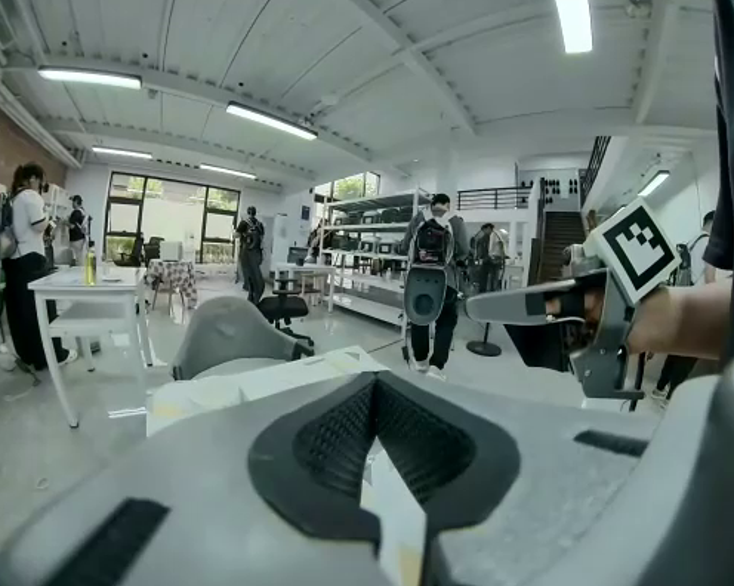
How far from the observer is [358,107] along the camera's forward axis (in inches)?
90.76

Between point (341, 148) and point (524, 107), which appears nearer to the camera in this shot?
point (524, 107)

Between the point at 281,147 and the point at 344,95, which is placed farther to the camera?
the point at 281,147

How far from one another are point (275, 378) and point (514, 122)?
136.11 inches

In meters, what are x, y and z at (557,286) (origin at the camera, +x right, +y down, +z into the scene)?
(0.159, -0.001, 0.153)

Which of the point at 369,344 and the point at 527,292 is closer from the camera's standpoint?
the point at 527,292

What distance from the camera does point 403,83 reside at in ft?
5.889

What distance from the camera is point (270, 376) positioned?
56.9 centimetres

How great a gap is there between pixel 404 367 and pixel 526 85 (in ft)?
10.472

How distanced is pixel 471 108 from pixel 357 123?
1.615 meters

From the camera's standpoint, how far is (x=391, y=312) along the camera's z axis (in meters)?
3.335

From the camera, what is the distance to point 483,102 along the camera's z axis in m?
1.867

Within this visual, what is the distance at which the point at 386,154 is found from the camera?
3.431m

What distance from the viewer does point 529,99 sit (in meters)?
1.593

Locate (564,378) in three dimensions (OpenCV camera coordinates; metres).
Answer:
(2.026, 0.952, 1.828)

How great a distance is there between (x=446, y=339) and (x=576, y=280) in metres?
1.931

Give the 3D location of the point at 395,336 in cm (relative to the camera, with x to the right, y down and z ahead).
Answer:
(37.0, 56.8, 287.3)

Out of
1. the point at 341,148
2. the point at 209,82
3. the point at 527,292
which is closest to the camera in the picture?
the point at 527,292

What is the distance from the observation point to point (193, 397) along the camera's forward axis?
0.362 m

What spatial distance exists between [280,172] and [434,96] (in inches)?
145.14

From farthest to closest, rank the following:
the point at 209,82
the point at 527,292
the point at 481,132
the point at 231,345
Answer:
the point at 481,132 → the point at 209,82 → the point at 231,345 → the point at 527,292

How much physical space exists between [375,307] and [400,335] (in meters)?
0.774

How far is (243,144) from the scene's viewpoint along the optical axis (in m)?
3.369
